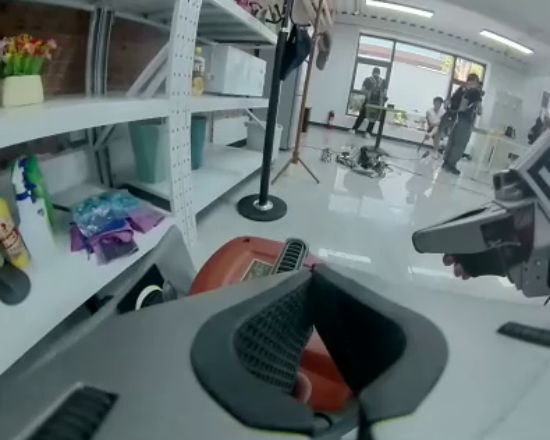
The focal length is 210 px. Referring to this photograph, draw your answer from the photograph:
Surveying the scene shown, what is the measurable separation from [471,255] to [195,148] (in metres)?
1.19

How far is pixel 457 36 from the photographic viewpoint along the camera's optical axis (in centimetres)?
245.4

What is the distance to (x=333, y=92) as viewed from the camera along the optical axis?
13.032 ft

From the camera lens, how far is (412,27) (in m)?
2.75

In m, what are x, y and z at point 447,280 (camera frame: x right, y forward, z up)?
(0.794, 0.814, -0.334)

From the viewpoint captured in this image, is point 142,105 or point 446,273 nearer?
point 142,105

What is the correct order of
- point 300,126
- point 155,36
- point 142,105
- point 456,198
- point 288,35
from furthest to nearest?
point 456,198 → point 300,126 → point 155,36 → point 288,35 → point 142,105

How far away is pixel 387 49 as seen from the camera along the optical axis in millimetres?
3241

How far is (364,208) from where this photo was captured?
1.38m

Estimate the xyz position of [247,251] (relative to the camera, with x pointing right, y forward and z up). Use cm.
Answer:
(-4.1, 32.1, -4.7)

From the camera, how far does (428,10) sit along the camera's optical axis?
1.70 meters

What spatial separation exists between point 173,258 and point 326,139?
11.247 feet

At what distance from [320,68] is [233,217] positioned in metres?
1.17

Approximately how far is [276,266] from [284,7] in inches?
43.66

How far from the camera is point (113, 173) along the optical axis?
3.281ft

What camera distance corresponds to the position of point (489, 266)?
0.546 feet

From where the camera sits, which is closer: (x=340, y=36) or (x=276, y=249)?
(x=276, y=249)

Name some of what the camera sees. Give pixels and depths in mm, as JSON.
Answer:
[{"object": "vacuum cleaner", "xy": [251, 263], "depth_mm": 306}]
